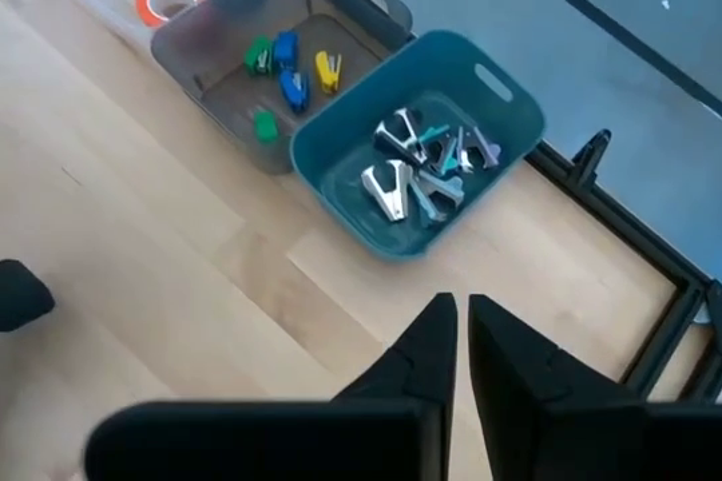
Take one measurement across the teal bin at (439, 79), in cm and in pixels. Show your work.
True size ≈ 20.5 cm
Edge pixels: (336, 217), (493, 63)
Size in the image = √((493 - 336)² + (217 - 63)²) = 220 px
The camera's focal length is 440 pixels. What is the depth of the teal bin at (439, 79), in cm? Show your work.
Distance from the camera = focal length · true size / size in the image = 440 · 20.5 / 220 = 41.0 cm
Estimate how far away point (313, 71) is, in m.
0.45
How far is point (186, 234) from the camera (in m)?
0.39
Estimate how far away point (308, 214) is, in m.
0.41
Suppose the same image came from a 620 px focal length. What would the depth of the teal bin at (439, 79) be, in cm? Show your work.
Distance from the camera = focal length · true size / size in the image = 620 · 20.5 / 220 = 57.8 cm
